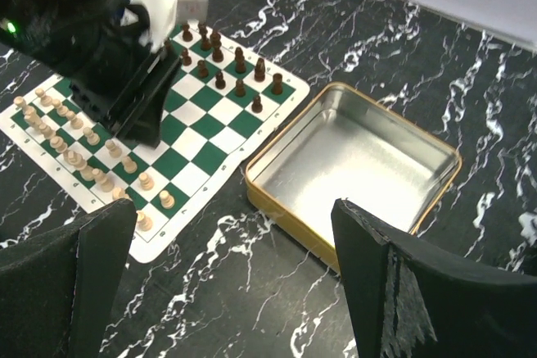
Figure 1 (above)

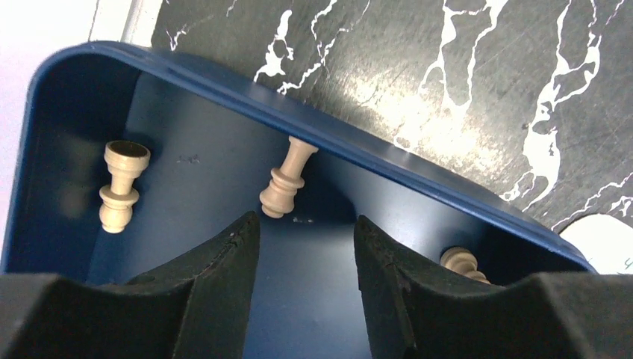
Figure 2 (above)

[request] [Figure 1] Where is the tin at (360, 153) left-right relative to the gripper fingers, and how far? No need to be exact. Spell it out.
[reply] Right by sixteen centimetres
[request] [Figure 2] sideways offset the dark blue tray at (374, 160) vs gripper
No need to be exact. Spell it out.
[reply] Right by two centimetres
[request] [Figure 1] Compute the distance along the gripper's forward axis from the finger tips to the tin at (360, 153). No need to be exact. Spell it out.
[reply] Twenty-two centimetres
